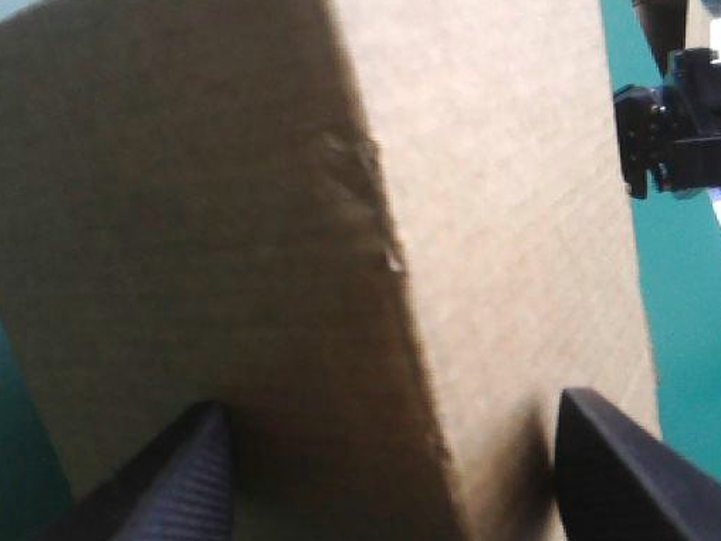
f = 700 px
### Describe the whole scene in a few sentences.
A brown cardboard box fills most of the view, with one of its creased edges running down the middle. Two dark, blurry gripper fingers show at the bottom, on either side of that edge. Behind it is a teal surface, with a dark mechanical-looking object at the upper right.

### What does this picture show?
It shows a close-up of a brown cardboard box near a gripper's dark fingers, over a teal surface.

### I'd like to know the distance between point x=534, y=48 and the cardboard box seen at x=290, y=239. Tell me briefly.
Approximately 71 mm.

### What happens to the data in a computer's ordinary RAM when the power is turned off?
It is lost, because ordinary RAM only keeps data while it has power.

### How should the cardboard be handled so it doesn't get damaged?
Grip it gently and evenly, since squeezing too hard could crush or dent it.

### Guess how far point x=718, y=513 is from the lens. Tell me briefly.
Maybe 78 mm.

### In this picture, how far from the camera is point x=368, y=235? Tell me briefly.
Close to 92 mm.

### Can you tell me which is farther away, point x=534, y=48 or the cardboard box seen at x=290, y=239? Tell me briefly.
Probably point x=534, y=48.

